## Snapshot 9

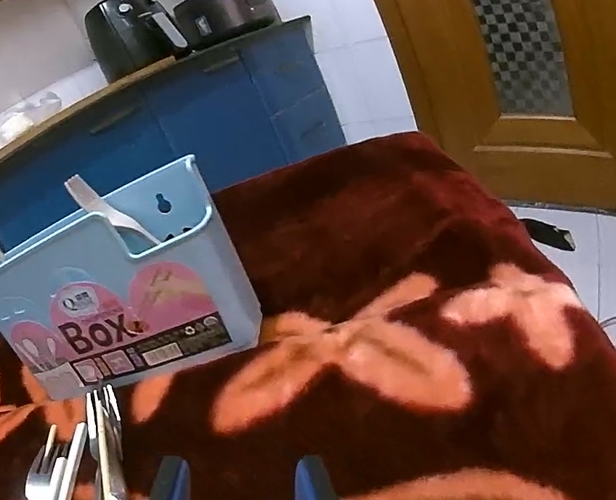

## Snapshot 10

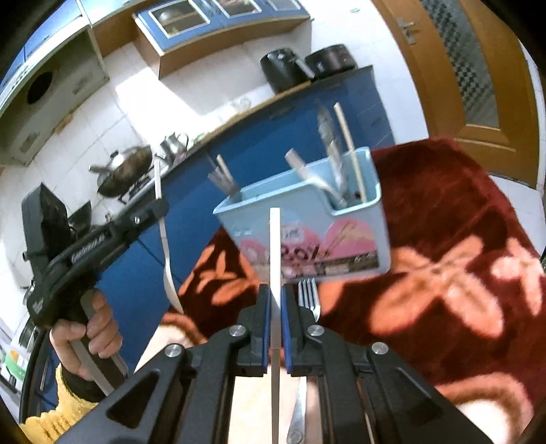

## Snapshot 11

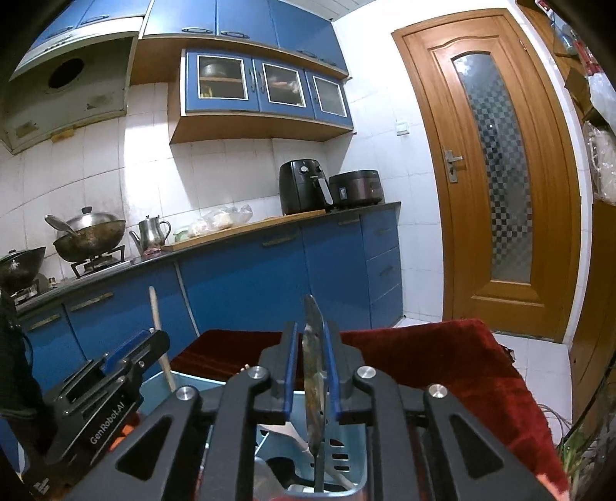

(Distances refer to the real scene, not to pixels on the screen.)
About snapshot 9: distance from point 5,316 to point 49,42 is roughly 135.1 cm
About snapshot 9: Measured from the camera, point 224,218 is 48.7 cm away.
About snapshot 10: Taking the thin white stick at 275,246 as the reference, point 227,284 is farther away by 19.7 cm.
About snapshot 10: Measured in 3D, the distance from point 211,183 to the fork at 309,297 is 61.5 cm.
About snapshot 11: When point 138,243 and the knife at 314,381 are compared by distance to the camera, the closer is the knife at 314,381.
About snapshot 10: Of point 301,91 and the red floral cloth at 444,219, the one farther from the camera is point 301,91.
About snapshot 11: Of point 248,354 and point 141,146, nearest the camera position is point 248,354.
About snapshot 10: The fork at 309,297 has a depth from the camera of 22.5 cm.
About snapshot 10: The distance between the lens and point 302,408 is 13.7 cm.
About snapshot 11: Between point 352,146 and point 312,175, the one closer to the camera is point 312,175.
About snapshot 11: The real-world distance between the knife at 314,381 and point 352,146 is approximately 161.2 cm.
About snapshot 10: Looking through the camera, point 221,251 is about 41.7 cm away.
